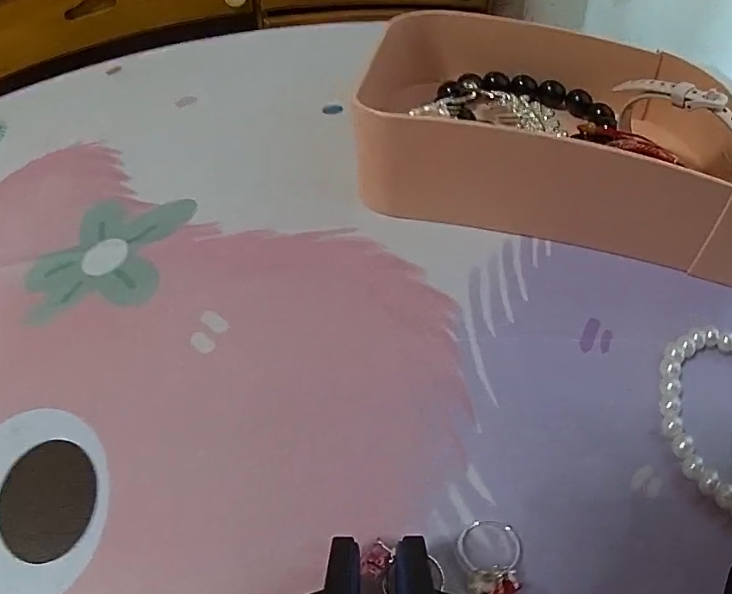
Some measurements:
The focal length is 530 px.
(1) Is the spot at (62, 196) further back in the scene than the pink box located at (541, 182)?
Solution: Yes
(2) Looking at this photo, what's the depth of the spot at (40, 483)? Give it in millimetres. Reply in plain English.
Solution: Seen from the camera, the spot at (40, 483) lies at a depth of 138 millimetres.
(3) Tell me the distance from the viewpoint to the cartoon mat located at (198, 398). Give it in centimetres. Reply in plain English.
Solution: Along the camera's viewing axis, the cartoon mat located at (198, 398) is 15.7 centimetres out.
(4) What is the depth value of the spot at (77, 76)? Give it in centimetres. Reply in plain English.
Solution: The spot at (77, 76) is at a depth of 35.0 centimetres.
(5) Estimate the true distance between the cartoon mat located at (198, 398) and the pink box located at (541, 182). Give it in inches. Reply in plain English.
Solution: The distance from the cartoon mat located at (198, 398) to the pink box located at (541, 182) is 5.4 inches.
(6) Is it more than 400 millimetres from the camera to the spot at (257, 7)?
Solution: Yes
